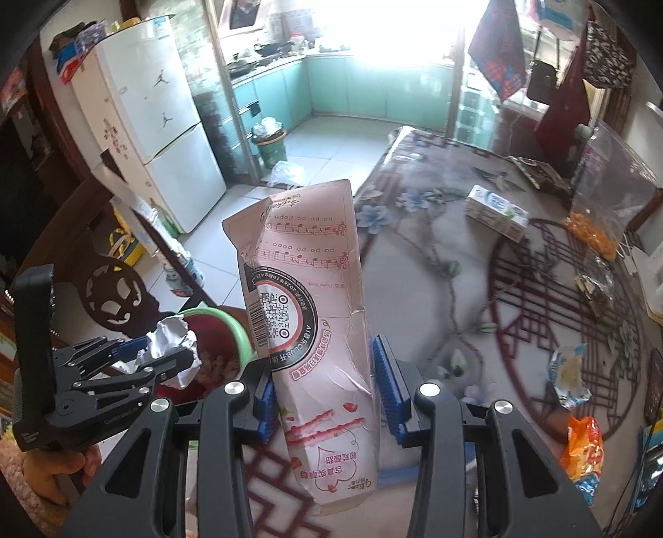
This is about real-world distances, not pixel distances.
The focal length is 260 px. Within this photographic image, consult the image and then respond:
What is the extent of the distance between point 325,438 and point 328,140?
2.354 metres

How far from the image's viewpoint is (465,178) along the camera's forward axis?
447 mm

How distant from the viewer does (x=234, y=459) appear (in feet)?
0.163

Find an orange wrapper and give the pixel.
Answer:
[584, 451]

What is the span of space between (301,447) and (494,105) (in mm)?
1253

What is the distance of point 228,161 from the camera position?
165.5 centimetres

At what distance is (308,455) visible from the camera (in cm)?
8.3

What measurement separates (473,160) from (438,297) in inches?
15.92

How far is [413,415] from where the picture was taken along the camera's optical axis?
6.8cm

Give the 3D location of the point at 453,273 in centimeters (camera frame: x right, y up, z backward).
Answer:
(16.9, 0.7, -32.7)

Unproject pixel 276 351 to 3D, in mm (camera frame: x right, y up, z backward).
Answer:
(-21, -27, -91)

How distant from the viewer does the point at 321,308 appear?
0.099 meters

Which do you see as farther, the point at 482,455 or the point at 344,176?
the point at 344,176

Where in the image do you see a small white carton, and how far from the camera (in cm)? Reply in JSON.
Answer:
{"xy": [497, 211], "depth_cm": 33.9}

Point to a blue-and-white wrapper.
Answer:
(567, 381)

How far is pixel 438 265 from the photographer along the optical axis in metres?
0.336

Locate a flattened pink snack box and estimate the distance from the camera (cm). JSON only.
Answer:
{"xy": [311, 290], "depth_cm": 9.9}

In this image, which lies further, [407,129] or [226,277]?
[226,277]

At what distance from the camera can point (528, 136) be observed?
693 mm

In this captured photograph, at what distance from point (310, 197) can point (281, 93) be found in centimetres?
243.8

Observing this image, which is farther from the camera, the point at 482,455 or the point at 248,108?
the point at 248,108
